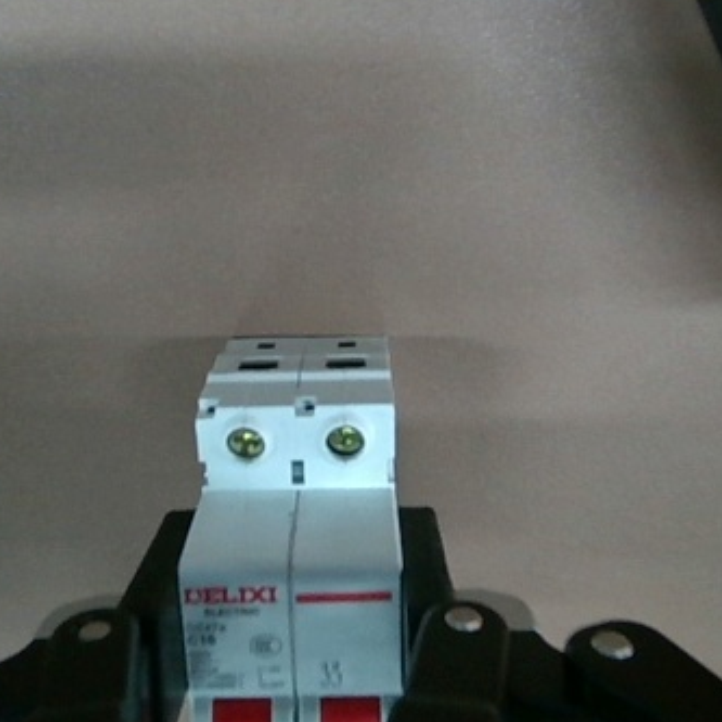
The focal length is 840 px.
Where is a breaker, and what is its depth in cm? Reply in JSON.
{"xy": [293, 547], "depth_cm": 13.7}
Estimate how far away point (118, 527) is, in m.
0.20
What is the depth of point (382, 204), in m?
0.18
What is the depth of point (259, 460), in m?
0.15
